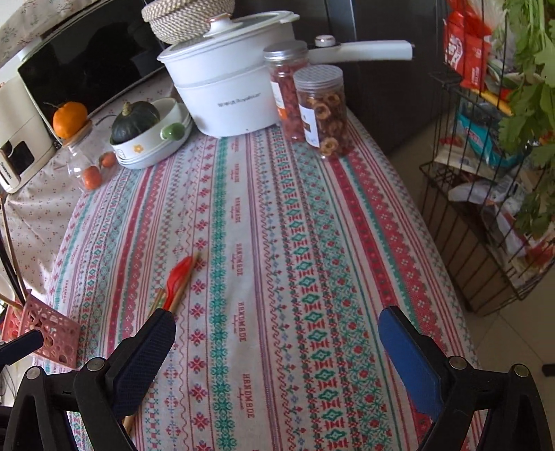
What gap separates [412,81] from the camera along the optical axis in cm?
59.6

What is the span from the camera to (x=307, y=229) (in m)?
0.280

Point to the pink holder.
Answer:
(49,333)

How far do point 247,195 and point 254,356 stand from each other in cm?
20.1

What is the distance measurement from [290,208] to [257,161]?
10.9 centimetres

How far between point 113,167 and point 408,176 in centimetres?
76.9

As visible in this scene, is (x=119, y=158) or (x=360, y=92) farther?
(x=360, y=92)

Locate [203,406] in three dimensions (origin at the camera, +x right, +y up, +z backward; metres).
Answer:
(-0.069, -0.159, -0.188)

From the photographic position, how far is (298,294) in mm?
238

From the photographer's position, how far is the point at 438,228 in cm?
43.1

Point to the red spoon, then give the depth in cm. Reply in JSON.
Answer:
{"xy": [179, 274], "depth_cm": 27.3}

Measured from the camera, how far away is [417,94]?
0.648 m

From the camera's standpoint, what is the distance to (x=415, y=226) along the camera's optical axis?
249mm

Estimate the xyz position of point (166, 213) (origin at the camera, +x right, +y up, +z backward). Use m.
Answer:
(-0.164, 0.029, -0.348)

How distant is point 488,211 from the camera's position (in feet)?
0.990

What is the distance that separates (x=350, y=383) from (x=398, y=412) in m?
0.049

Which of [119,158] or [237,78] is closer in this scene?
[237,78]

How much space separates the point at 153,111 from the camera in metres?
0.397

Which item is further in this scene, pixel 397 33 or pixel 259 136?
pixel 397 33
